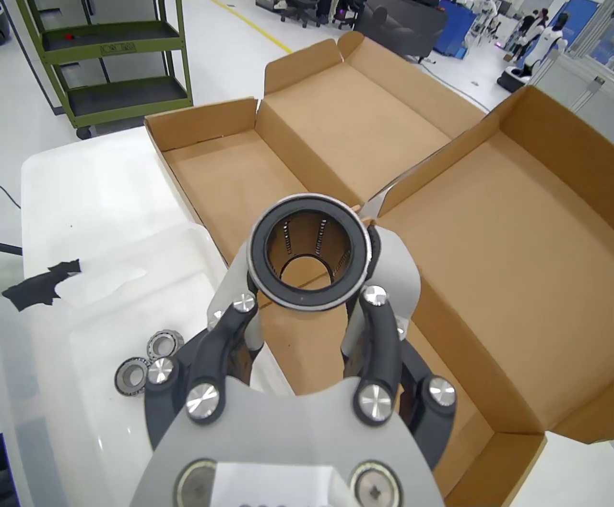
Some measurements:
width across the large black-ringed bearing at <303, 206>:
51mm
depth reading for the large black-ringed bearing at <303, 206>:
100mm
